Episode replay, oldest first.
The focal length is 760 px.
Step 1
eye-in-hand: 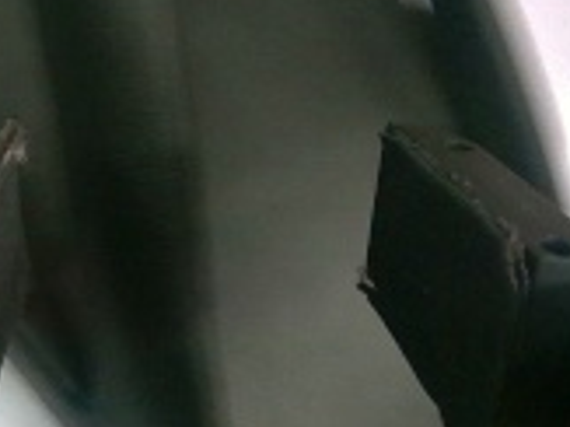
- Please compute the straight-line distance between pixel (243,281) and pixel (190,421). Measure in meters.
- Roughly 0.033 m.
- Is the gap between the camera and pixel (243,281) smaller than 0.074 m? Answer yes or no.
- No.
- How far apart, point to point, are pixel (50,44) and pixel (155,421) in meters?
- Roughly 0.085 m.
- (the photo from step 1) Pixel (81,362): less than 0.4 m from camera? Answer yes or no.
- Yes.
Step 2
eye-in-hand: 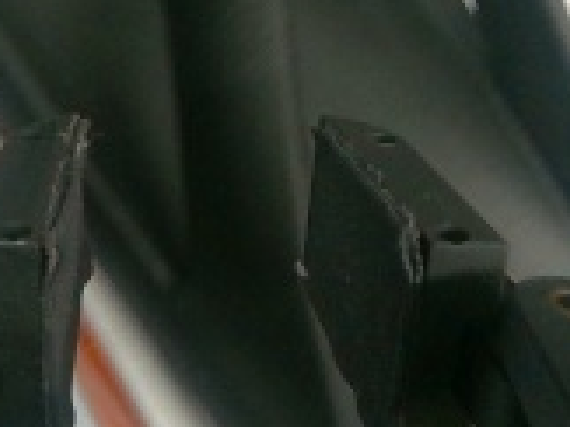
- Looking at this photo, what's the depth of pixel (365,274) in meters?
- Roughly 0.089 m.
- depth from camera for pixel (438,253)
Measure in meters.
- Roughly 0.078 m.
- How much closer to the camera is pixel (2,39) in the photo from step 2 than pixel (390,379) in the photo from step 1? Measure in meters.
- 0.063 m.
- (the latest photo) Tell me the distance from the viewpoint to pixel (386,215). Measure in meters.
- Roughly 0.085 m.
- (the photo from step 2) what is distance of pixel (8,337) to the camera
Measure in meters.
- Roughly 0.072 m.
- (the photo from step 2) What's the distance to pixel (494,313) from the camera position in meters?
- Roughly 0.081 m.
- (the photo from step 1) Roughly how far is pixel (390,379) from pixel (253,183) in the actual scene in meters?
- Roughly 0.056 m.
